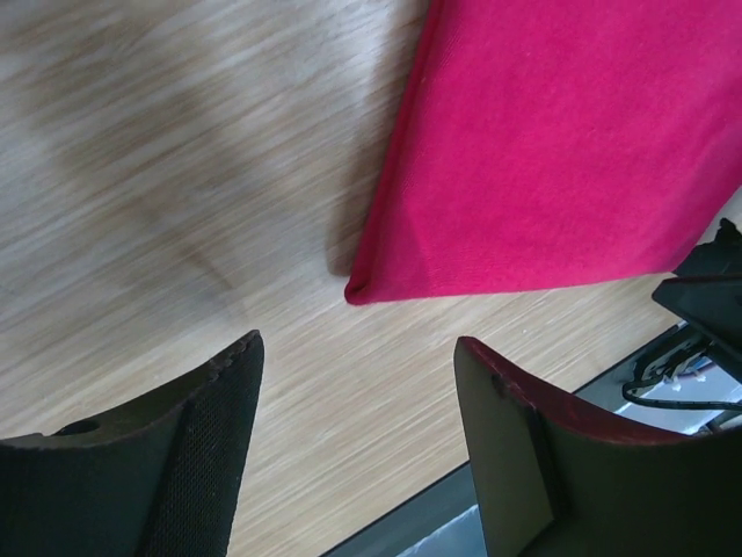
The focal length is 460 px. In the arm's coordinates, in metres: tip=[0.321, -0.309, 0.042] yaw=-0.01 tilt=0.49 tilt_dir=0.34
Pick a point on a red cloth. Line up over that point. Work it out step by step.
Red cloth: pixel (565, 153)
Going straight down, the gripper lands at: (329, 286)
Error right in the picture ≈ 0.085 m
Error up in the picture ≈ 0.042 m
Picture right, in the arm's axes = (cos(yaw), sin(yaw)) = (cos(-0.01), sin(-0.01)) = (1.000, -0.010)
Picture up, in the arm's axes = (-sin(yaw), cos(yaw)) = (0.010, 1.000)
Move = error right · picture right + error up · picture up = 0.085 · (1.000, -0.010) + 0.042 · (0.010, 1.000) = (0.085, 0.041) m
Target = tip + move = (0.321, -0.309) + (0.085, 0.041) = (0.406, -0.268) m
Distance to move = √(0.085² + 0.041²) = 0.094 m
Lined up before moving (within 0.02 m)? 0.094 ≥ 0.02, so no
